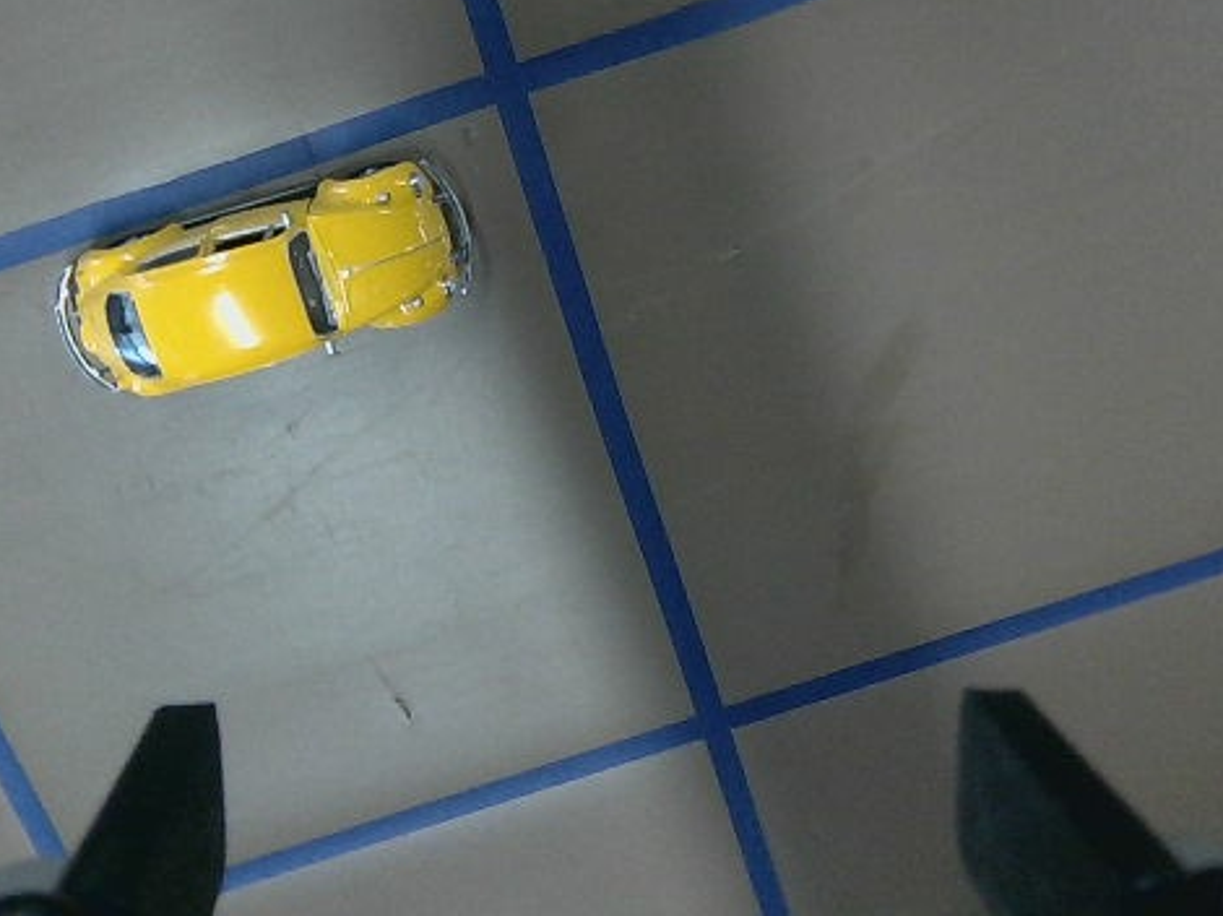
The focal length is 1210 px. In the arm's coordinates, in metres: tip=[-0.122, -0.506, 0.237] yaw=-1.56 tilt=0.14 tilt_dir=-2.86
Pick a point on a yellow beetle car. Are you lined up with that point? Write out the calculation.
Yellow beetle car: pixel (209, 297)
Going straight down, the gripper lands at: (500, 297)
Error right in the image: about -0.084 m
Error up in the image: about 0.014 m
Image right, in the arm's axes = (cos(yaw), sin(yaw)) = (cos(-1.56), sin(-1.56)) = (0.011, -1.000)
Image up, in the arm's axes = (-sin(yaw), cos(yaw)) = (1.000, 0.011)
Move = error right * image right + error up * image up = -0.084 * (0.011, -1.000) + 0.014 * (1.000, 0.011) = (0.013, 0.084) m
Goal = tip + move = (-0.122, -0.506) + (0.013, 0.084) = (-0.109, -0.422) m
Length of the move = sqrt(0.013^2 + 0.084^2) = 0.085 m
Lined up (within 0.02 m)? 0.085 >= 0.02, so no
